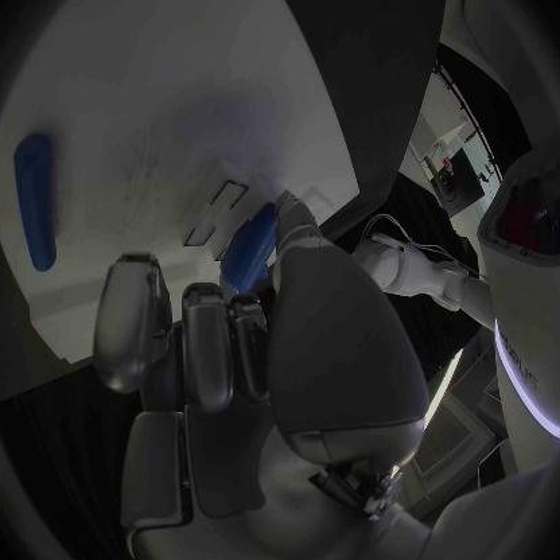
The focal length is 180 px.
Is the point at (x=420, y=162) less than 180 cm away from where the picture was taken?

Yes.

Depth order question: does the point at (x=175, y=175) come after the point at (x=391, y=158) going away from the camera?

No.

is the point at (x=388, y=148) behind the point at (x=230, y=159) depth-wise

Yes.

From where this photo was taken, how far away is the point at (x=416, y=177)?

About 110.1 cm from the camera.

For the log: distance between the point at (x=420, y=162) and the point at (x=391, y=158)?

Around 141.8 cm, point to point.

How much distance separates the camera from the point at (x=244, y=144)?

It's about 8.8 cm away.

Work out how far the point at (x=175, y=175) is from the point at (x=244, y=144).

They're about 3.9 cm apart.

